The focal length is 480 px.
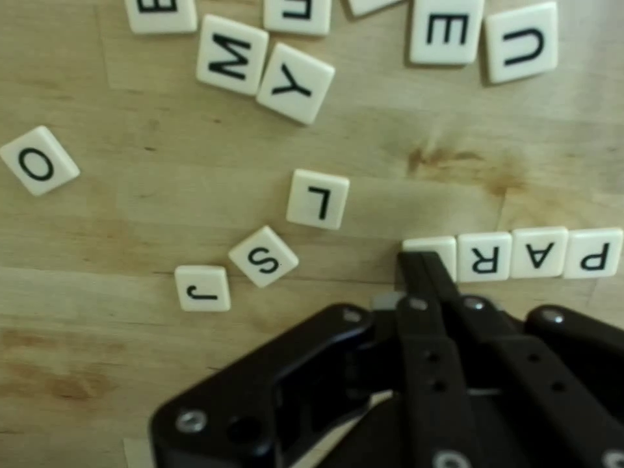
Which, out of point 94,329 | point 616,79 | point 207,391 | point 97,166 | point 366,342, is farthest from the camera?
point 94,329

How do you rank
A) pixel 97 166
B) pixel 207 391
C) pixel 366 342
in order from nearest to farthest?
pixel 207 391, pixel 366 342, pixel 97 166

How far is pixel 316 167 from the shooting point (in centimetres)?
15.8

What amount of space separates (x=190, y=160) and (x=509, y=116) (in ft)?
0.340

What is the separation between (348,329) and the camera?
0.114 meters

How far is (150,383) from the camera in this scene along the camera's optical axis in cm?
21.2

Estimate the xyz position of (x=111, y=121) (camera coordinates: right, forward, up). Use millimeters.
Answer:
(-64, 156, 36)

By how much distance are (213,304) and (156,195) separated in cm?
4.6

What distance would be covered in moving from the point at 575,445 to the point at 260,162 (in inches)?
4.68

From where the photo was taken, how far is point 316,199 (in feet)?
0.526

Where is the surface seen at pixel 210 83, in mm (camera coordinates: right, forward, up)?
(-30, 144, 45)

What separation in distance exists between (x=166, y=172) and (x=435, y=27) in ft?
0.316

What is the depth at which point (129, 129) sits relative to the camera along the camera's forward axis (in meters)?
0.157

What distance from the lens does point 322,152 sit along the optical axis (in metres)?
0.156

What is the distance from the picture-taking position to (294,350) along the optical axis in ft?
0.349

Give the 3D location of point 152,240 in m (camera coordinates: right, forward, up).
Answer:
(-0.058, 0.176, -0.002)

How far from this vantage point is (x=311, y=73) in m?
0.141

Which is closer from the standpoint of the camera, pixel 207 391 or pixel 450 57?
pixel 207 391

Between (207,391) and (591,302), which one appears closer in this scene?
(207,391)

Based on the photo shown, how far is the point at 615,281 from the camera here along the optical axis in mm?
173

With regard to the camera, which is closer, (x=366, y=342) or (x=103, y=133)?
(x=366, y=342)

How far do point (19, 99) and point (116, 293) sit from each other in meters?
0.076
